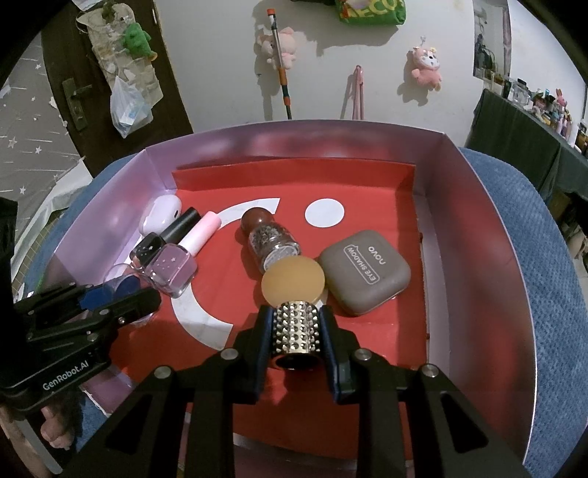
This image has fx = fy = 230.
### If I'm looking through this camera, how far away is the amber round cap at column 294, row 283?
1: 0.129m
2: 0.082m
1

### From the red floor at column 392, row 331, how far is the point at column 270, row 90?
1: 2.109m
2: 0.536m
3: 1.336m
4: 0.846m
3

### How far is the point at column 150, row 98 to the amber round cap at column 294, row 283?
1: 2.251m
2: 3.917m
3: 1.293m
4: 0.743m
3

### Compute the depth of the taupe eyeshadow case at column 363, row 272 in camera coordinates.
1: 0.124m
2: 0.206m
1

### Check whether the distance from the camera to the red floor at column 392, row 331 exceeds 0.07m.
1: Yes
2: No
1

